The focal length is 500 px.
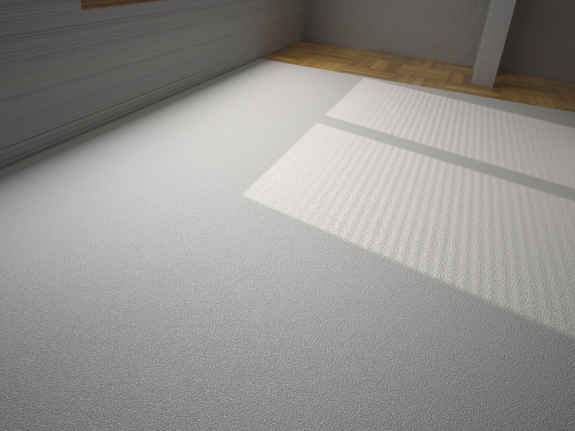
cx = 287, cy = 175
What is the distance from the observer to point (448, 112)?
3.87 meters

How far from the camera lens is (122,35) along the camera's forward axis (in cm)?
292

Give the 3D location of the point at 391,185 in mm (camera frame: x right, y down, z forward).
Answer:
(533, 50, 2554)

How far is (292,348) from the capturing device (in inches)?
57.6

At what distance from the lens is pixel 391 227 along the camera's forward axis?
2.17 metres

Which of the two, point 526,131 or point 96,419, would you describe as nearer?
point 96,419

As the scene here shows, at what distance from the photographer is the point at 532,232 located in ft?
7.34

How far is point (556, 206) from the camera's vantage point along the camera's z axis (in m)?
2.50

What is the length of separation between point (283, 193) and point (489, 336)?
1.10m

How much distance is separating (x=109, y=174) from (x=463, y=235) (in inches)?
65.2

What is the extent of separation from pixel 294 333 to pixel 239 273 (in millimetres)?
341

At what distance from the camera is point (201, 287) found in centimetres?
168

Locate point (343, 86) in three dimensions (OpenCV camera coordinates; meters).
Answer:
(0.49, -0.78, 4.31)

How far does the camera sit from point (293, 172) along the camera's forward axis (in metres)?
2.59

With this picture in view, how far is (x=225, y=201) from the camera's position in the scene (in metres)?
2.24

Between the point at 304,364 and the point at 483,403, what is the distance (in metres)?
0.50

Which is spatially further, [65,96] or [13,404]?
[65,96]

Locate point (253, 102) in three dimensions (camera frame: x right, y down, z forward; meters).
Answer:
(-0.25, -0.54, 3.64)

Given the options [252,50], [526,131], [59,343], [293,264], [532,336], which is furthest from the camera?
[252,50]

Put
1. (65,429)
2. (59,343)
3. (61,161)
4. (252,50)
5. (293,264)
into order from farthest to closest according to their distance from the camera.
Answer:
1. (252,50)
2. (61,161)
3. (293,264)
4. (59,343)
5. (65,429)

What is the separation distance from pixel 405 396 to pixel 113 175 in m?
1.66

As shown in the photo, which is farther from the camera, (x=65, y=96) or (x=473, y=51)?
(x=473, y=51)

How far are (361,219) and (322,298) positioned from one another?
609 millimetres
